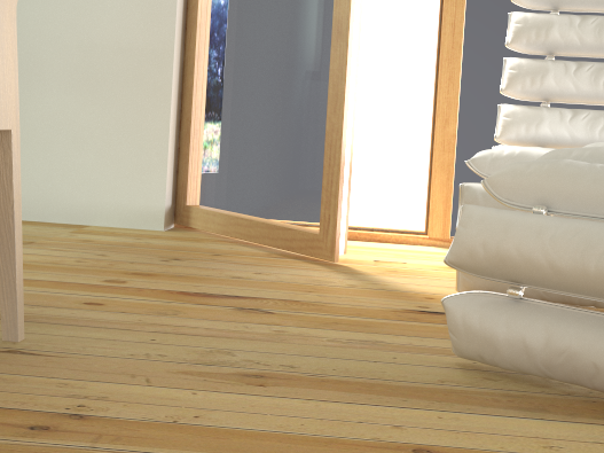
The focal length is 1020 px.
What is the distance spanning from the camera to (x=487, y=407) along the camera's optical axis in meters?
1.64

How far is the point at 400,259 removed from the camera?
3.27 meters

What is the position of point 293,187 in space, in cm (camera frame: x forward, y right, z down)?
(320, -2, -12)

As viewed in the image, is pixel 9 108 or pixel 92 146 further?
pixel 92 146

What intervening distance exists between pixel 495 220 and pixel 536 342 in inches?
8.9

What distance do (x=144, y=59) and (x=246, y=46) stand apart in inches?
16.6

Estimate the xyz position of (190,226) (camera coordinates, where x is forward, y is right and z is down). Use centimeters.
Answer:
(368, -39, 0)

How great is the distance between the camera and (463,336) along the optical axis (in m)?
1.85

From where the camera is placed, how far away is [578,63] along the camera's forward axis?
3067mm

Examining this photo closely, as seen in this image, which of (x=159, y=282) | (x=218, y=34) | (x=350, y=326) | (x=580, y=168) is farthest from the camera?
(x=218, y=34)

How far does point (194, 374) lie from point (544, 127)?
1.66 meters

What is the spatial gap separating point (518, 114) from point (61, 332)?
163 centimetres

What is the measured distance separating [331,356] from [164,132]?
6.11 feet

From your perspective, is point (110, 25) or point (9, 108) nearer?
point (9, 108)

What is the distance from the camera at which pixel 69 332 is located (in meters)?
2.03

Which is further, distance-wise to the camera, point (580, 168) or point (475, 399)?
point (580, 168)

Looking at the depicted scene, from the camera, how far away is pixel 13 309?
1.92 meters

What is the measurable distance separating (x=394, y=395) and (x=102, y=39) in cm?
231

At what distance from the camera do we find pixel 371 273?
2.95m

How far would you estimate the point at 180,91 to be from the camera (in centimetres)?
371

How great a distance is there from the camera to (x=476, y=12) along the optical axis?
356cm

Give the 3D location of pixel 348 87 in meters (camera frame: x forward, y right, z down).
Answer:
(2.98, 0.14, -0.41)

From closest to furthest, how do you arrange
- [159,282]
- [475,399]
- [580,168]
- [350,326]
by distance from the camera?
[475,399] < [580,168] < [350,326] < [159,282]
